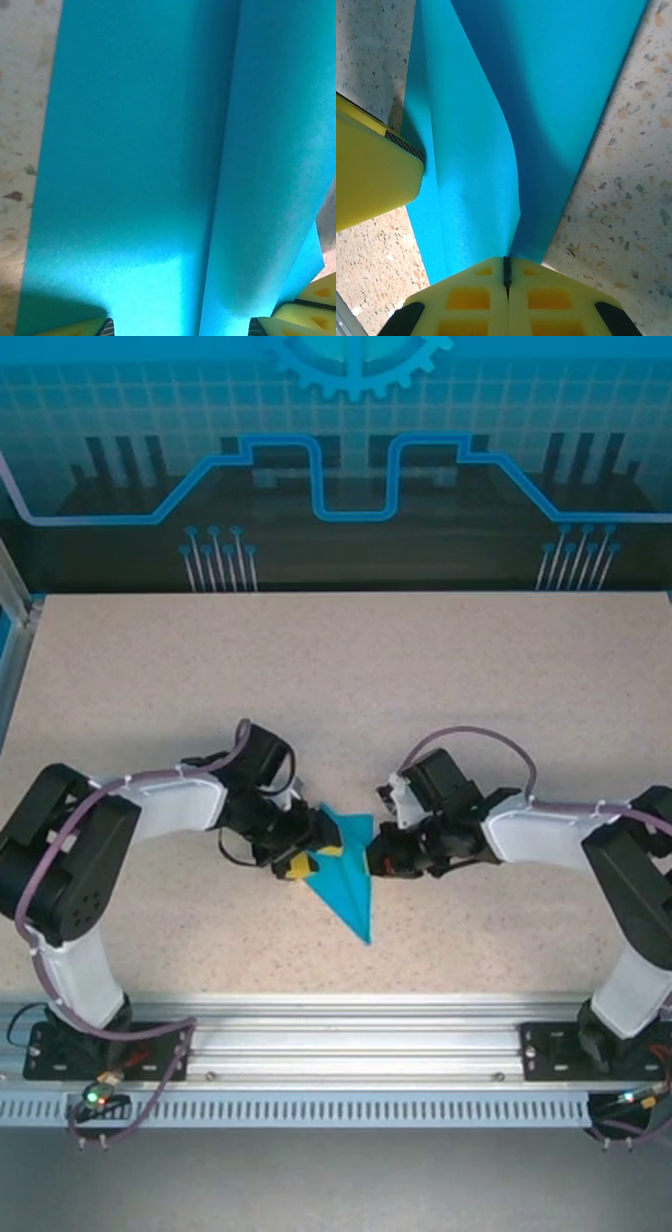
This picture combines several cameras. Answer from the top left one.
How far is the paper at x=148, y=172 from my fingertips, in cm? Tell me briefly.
Approximately 5 cm.

